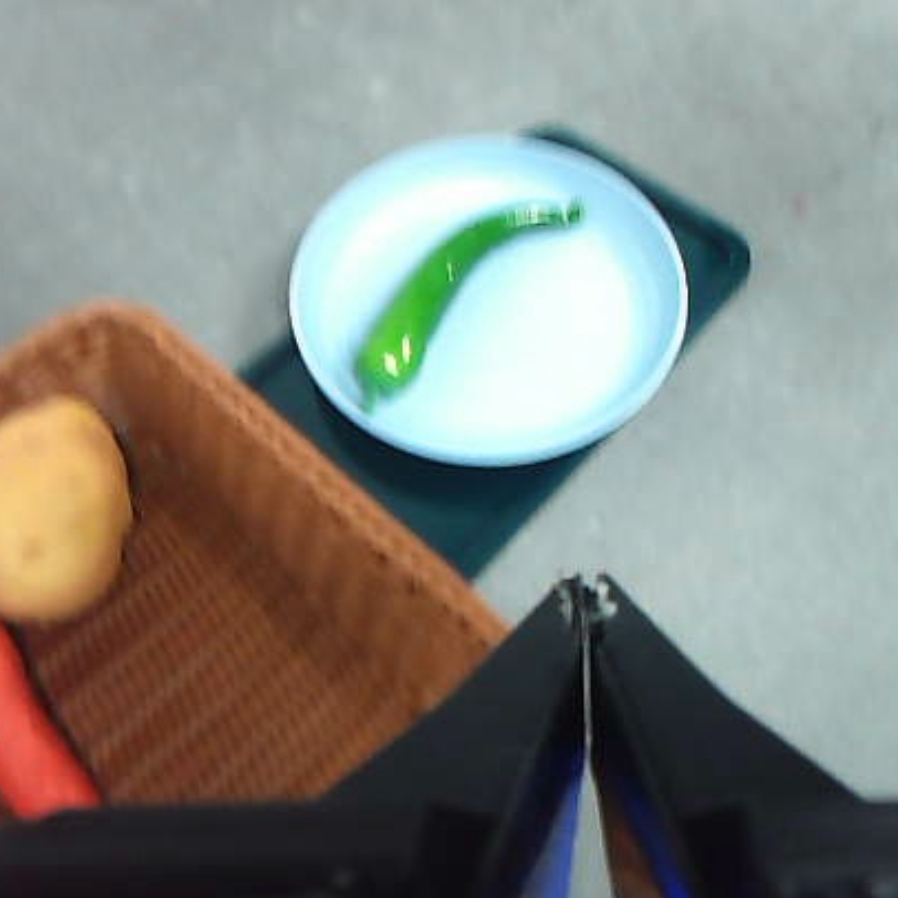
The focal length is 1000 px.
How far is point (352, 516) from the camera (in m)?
0.403
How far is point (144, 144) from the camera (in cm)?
59.5
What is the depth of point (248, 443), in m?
0.426
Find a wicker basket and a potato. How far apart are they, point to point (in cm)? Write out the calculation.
Wicker basket: at (277, 627), depth ≈ 43.1 cm
Potato: at (43, 514), depth ≈ 39.4 cm
Gap across the image ≈ 9.6 cm
Depth gap = 43.1 − 39.4 = 3.7 cm
Total distance = √(gap across the image² + depth gap²) = √(9.6² + 3.7²) = 10.3 cm
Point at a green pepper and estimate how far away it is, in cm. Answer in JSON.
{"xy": [390, 354], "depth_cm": 49.0}
